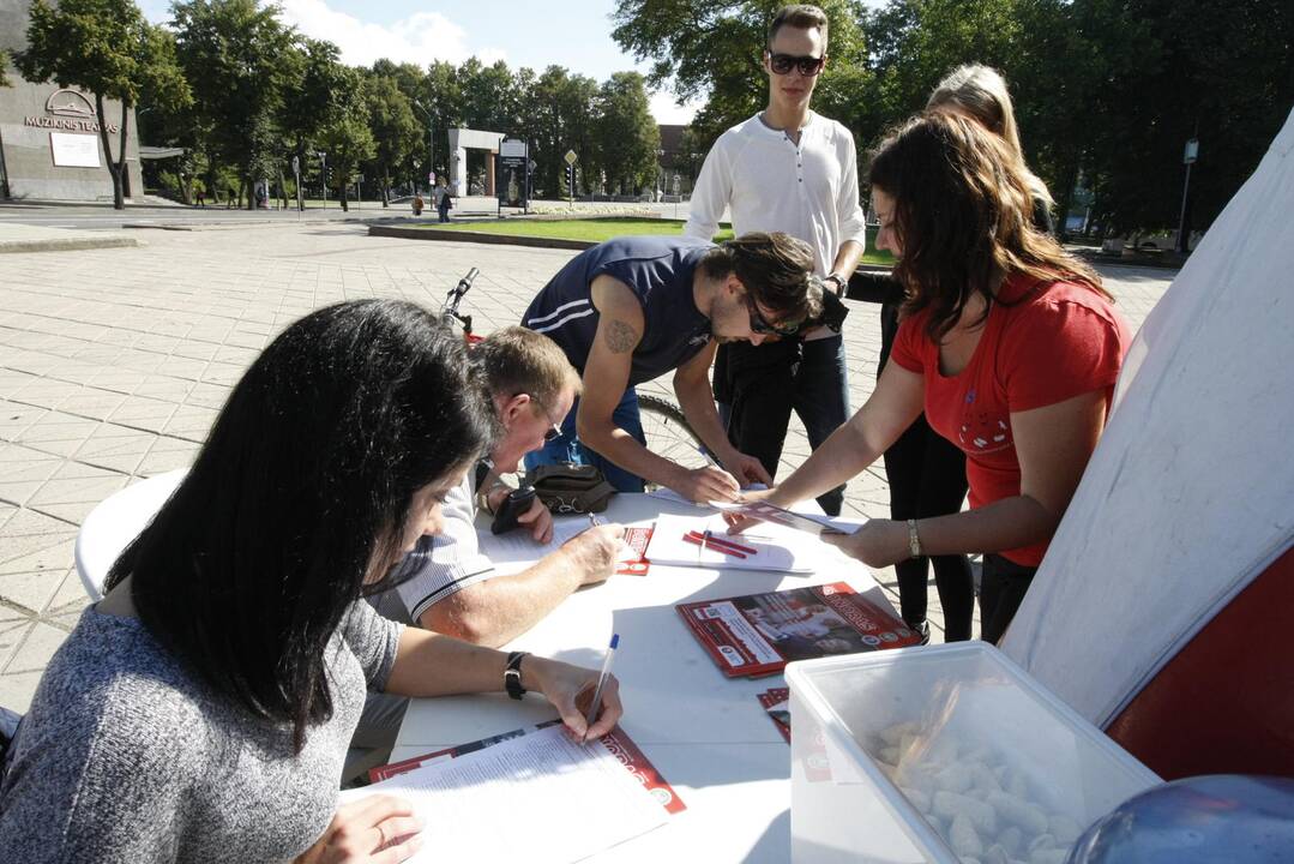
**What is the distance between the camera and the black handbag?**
approx. 2.12 m

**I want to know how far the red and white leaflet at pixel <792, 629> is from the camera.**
approx. 1.59 m

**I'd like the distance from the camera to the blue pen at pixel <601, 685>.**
approx. 1.37 m

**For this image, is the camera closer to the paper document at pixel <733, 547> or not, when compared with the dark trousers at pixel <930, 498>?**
yes

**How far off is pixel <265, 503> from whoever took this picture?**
approx. 1.05 m

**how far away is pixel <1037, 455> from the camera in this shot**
approx. 1.58 m

